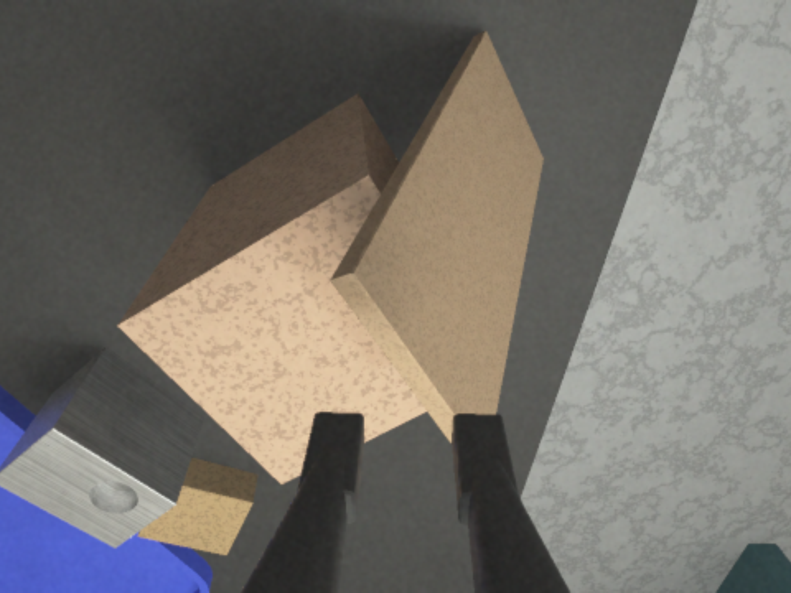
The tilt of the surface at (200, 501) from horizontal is 1°.
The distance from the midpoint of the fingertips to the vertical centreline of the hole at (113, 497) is 23.0 cm.
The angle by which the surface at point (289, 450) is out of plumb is 90°.
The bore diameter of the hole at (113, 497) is 2.6 cm.
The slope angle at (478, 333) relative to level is 66°.
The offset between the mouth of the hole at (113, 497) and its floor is 1.6 cm.
